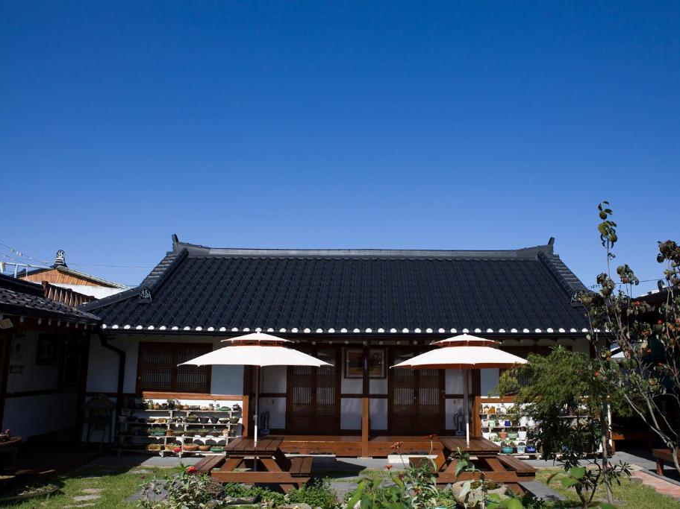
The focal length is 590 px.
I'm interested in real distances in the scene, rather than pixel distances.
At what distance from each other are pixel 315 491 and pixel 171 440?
5.09m

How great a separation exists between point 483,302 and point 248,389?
5.34 metres

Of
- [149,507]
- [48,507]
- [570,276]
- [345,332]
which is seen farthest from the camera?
[570,276]

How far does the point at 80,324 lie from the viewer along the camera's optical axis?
10.7 m

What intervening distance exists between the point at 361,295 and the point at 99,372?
5.66 meters

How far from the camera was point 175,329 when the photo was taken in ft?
37.3

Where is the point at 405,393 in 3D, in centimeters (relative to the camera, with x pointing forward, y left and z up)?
(1247, -140, -296)

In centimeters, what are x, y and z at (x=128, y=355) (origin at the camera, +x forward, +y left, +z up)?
(1205, 429, -205)

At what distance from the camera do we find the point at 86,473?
9.82 meters

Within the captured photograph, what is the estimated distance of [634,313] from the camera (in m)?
5.57

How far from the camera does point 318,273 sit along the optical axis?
47.8 ft

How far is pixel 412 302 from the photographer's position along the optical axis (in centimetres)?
1276

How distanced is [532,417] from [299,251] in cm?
977

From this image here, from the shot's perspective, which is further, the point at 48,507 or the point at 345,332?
the point at 345,332

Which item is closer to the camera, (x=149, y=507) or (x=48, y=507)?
(x=149, y=507)

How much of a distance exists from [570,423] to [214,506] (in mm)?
4295

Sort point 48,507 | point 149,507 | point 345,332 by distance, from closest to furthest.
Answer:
point 149,507
point 48,507
point 345,332

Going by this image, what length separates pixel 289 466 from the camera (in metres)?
9.31

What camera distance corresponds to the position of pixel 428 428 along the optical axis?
40.4 feet

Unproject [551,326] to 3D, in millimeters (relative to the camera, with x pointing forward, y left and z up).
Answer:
(11429, -4152, -1411)

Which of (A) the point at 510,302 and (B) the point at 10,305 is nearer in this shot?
(B) the point at 10,305

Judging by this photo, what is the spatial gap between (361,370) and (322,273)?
296cm

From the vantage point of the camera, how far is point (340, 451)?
11.4 meters
